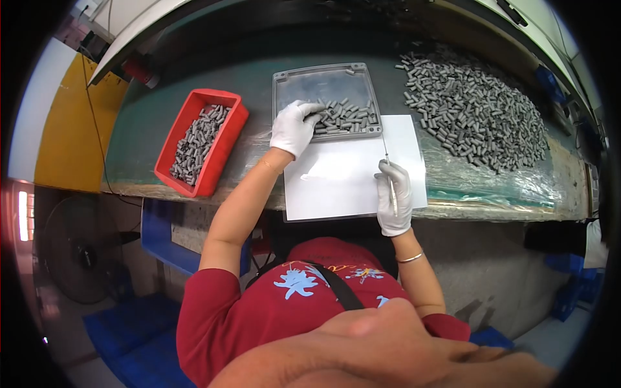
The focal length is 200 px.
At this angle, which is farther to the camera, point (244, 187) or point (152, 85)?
point (152, 85)

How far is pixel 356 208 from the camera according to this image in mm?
384

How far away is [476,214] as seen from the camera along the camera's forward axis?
348 millimetres

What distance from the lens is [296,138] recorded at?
0.327 m

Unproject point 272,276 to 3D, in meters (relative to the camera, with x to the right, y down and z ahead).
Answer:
(-0.052, 0.106, 0.246)

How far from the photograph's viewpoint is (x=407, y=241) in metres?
0.332

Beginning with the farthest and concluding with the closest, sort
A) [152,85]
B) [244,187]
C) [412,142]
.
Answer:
[152,85], [412,142], [244,187]

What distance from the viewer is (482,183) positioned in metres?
0.352

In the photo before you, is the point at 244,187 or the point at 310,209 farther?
the point at 310,209

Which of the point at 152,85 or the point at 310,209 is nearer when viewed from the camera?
the point at 310,209

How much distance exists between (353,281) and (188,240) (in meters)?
0.907

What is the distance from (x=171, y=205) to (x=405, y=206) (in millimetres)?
1026

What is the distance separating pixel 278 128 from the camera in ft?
1.073

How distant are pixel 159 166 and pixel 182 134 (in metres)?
0.106

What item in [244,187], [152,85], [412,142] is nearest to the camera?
[244,187]

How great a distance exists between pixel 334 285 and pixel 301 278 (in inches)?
1.85

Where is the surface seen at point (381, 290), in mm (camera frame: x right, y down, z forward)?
(91, 122, 228)

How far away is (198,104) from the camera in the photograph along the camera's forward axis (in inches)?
17.36

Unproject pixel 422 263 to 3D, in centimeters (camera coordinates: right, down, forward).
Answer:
(21.1, 12.6, 32.0)

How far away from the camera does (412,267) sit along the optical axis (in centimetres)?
32.4

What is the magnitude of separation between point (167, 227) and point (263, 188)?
2.786 feet

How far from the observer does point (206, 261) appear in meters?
0.287

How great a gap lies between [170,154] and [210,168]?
0.563 ft
